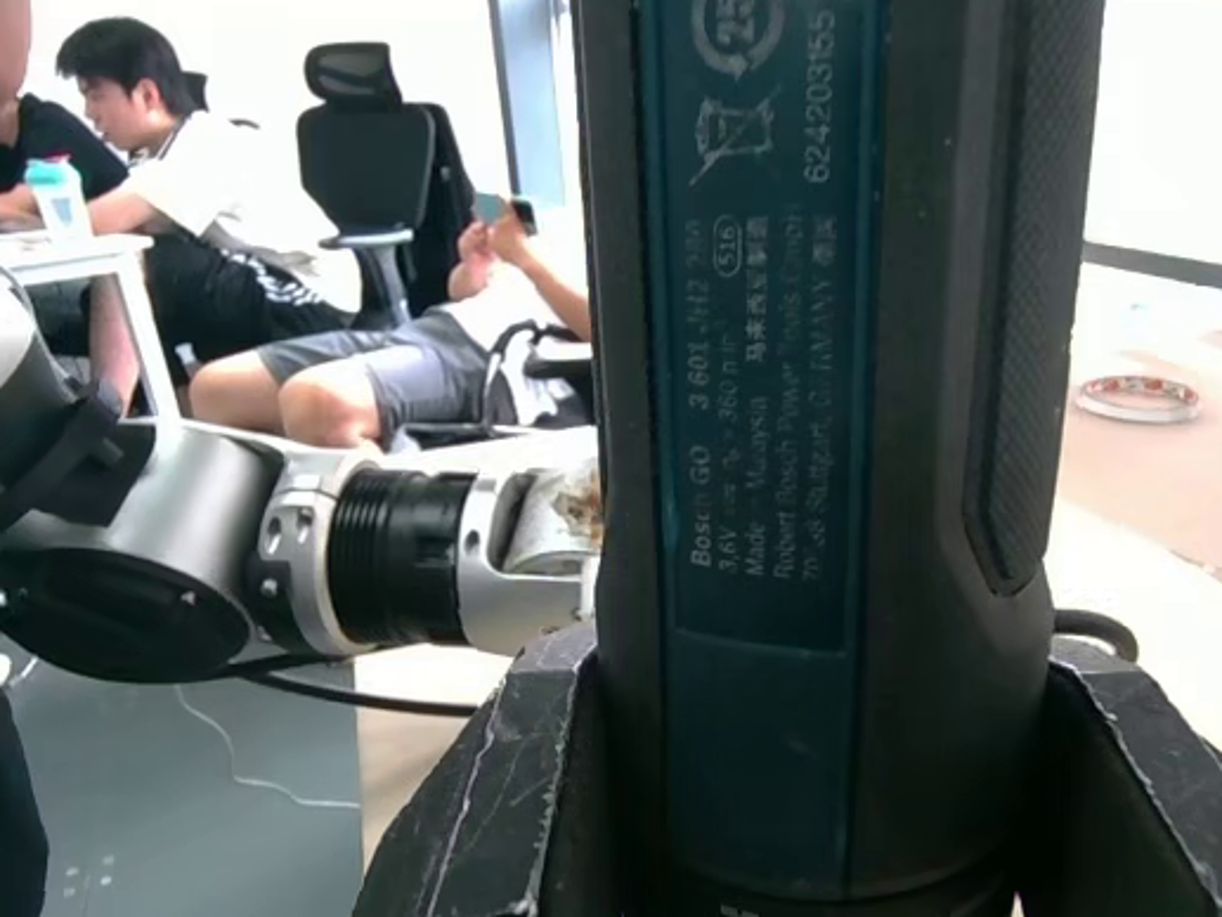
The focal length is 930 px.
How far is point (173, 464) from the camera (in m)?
0.273
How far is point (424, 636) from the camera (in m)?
0.297
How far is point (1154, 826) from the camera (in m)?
0.062
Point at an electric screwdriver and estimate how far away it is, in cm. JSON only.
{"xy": [840, 171], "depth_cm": 5.8}
